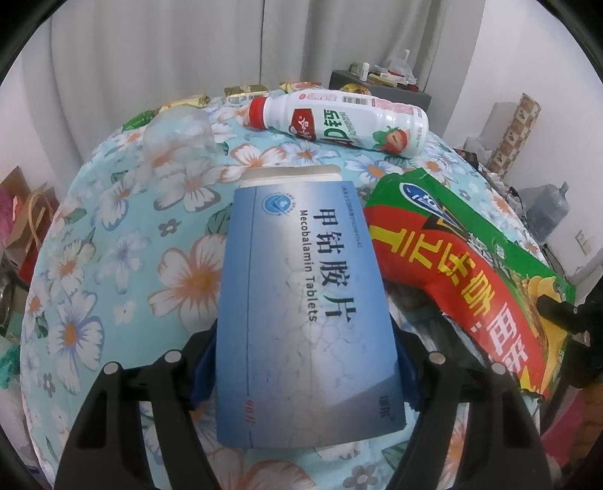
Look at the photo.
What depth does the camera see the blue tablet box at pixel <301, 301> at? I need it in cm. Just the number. 9.1
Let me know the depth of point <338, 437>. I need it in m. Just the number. 0.061
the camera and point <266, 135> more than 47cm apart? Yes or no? No
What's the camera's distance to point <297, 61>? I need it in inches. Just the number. 30.3
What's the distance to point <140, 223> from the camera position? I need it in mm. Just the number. 155
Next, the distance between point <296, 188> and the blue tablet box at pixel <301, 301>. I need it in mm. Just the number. 65
